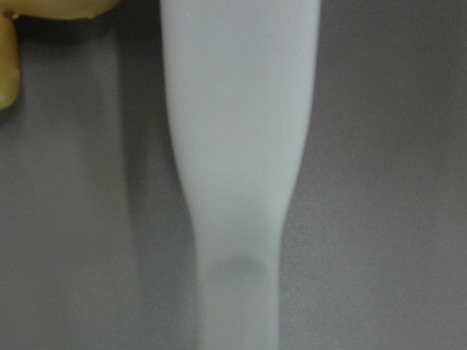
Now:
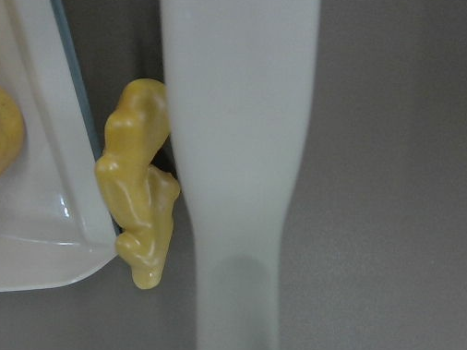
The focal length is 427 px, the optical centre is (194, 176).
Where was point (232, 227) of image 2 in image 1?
moved
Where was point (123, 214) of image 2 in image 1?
moved
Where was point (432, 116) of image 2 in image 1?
out of view
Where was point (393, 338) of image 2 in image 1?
out of view
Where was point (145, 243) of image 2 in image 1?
moved
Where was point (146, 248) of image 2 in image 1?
moved
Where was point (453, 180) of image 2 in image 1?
out of view
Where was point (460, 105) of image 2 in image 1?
out of view
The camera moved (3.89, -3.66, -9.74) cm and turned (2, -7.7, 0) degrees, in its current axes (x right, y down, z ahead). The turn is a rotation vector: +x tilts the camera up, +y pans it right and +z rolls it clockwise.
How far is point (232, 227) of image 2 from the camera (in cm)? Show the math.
Match in image 1: it moved, so can't triangulate
Depth by eye: about 17.8 cm
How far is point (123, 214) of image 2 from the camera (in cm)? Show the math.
Match in image 1: it moved, so can't triangulate
Depth by eye: about 24.3 cm
